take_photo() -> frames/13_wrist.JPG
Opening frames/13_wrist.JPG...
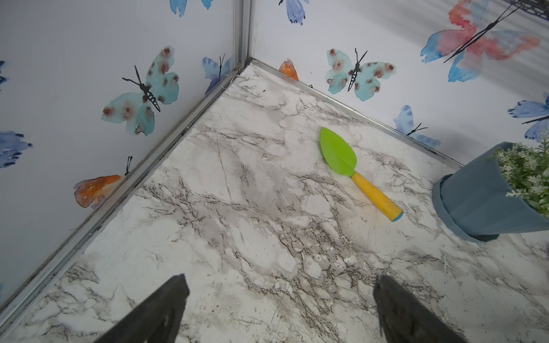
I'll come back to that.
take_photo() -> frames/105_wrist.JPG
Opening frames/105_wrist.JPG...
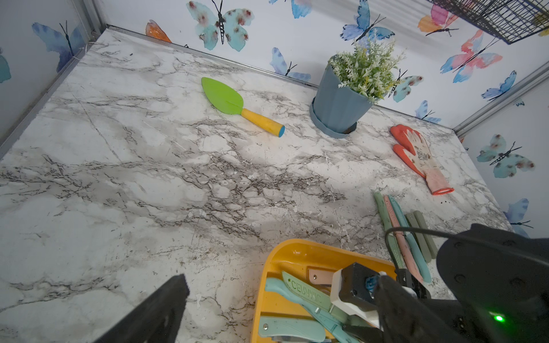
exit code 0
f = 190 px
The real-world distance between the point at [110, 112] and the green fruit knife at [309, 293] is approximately forty-three centimetres.
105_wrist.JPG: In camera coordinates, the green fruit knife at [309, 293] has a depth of twenty-eight centimetres.
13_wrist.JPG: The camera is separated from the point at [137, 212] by twenty-eight centimetres.
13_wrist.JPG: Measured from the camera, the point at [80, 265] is twenty-four centimetres away.
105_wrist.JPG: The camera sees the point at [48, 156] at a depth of twenty-eight centimetres.
